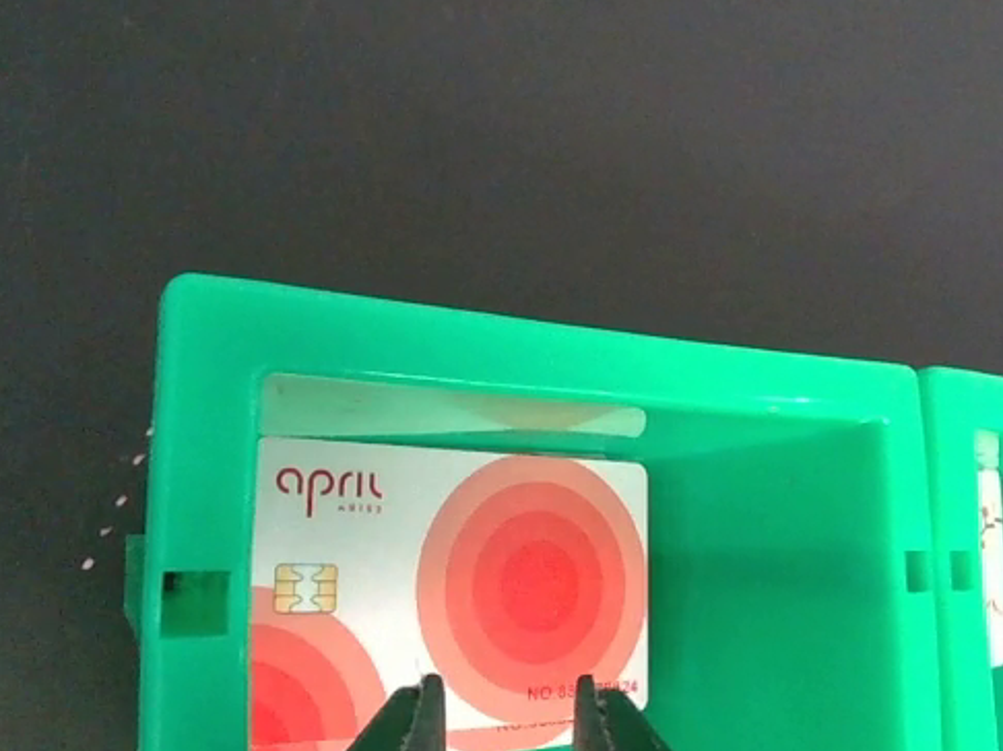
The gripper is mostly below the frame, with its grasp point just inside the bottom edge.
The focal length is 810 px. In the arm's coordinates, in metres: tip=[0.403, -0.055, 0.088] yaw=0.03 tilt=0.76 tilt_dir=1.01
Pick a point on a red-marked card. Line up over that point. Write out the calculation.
Red-marked card: at (477, 568)
Where the gripper would land: (357, 675)
Offset right in the image ≈ 0.024 m
Offset up in the image ≈ 0.019 m
Image right, in the arm's axes = (cos(yaw), sin(yaw)) = (cos(0.03), sin(0.03)) = (1.000, 0.030)
Image up, in the arm's axes = (-sin(yaw), cos(yaw)) = (-0.030, 1.000)
Move = offset right · image right + offset up · image up = 0.024 · (1.000, 0.030) + 0.019 · (-0.030, 1.000) = (0.023, 0.020) m
Target = tip + move = (0.403, -0.055) + (0.023, 0.020) = (0.426, -0.035) m
Length of the move = √(0.023² + 0.020²) = 0.030 m
Lined up to begin with (within 0.02 m)? 0.030 ≥ 0.02, so no
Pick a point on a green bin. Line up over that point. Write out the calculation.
Green bin: at (795, 648)
Where the gripper would land: (357, 675)
Offset right in the image ≈ 0.070 m
Offset up in the image ≈ 0.005 m
Image right, in the arm's axes = (cos(yaw), sin(yaw)) = (cos(0.03), sin(0.03)) = (1.000, 0.030)
Image up, in the arm's axes = (-sin(yaw), cos(yaw)) = (-0.030, 1.000)
Move = offset right · image right + offset up · image up = 0.070 · (1.000, 0.030) + 0.005 · (-0.030, 1.000) = (0.070, 0.007) m
Target = tip + move = (0.403, -0.055) + (0.070, 0.007) = (0.473, -0.048) m
Length of the move = √(0.070² + 0.007²) = 0.070 m
Lined up to begin with (within 0.02 m)? 0.070 ≥ 0.02, so no
